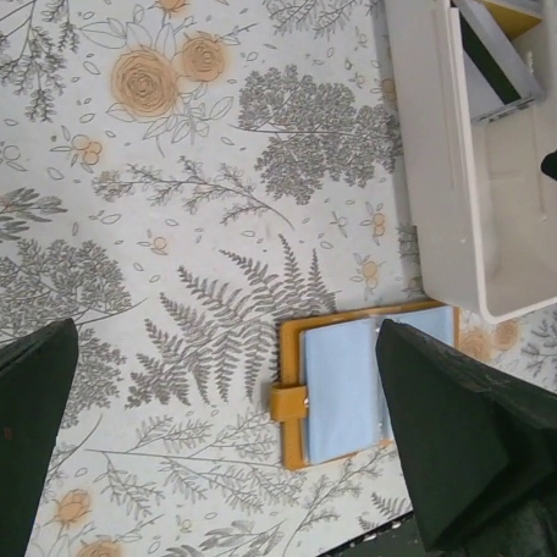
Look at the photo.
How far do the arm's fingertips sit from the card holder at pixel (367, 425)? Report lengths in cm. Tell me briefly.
Measured from the fingertips, the card holder at pixel (367, 425) is 25.9 cm away.
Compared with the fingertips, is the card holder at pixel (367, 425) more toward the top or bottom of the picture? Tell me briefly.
The card holder at pixel (367, 425) is nearer the bottom of the picture than the fingertips.
